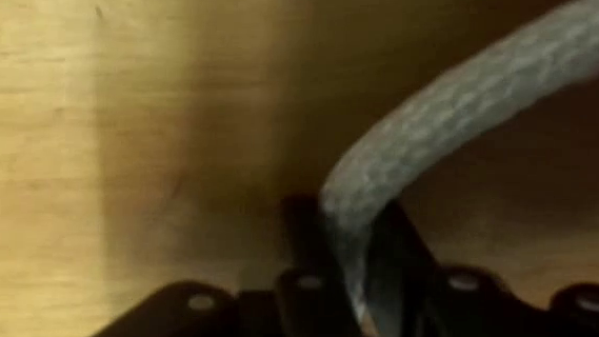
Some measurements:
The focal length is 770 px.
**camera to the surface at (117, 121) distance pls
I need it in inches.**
6.4

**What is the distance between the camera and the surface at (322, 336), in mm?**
108

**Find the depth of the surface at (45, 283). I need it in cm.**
17.5

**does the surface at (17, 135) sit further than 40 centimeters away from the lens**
No.

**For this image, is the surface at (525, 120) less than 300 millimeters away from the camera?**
Yes.

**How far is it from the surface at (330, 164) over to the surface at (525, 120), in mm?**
42

